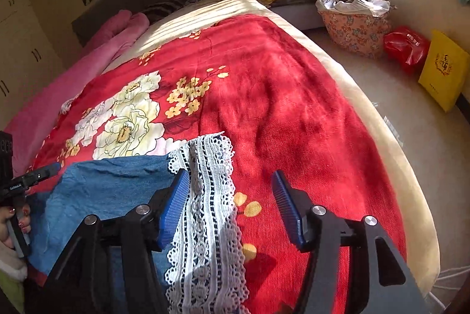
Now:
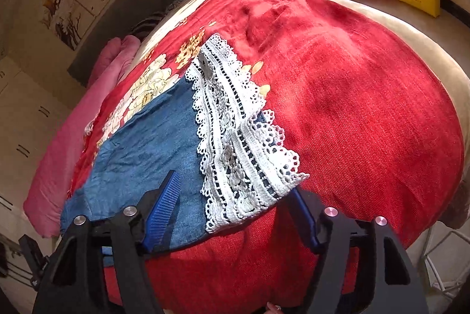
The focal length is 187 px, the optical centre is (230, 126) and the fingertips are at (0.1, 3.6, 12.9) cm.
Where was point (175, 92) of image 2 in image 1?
[151, 174]
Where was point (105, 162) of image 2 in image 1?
[68, 188]
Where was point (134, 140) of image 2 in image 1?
[99, 196]
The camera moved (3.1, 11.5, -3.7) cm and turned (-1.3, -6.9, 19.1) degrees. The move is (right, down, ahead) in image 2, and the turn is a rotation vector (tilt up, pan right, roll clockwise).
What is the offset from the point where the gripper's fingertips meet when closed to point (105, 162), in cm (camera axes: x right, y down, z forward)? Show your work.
Match in image 1: (68, 188)
Lens distortion: too large to triangulate
Estimated depth: about 27.3 cm
Right of the camera: about -22.2 cm
Down from the camera: about 6.3 cm
From the fingertips = (right, down, depth) - fingertips = (-22.2, 6.3, 27.3) - (0.1, 3.6, 12.9) = (-22.3, 2.7, 14.4) cm
Is that point where the fingertips would close? no
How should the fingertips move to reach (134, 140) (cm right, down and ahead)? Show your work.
Match in image 1: (99, 196)
Lens distortion: too large to triangulate
Estimated depth: about 24.4 cm
Right of the camera: about -13.9 cm
Down from the camera: about 1.9 cm
From the fingertips = (right, down, depth) - fingertips = (-13.9, 1.9, 24.4) - (0.1, 3.6, 12.9) = (-14.0, -1.7, 11.5) cm
Is that point where the fingertips would close? no
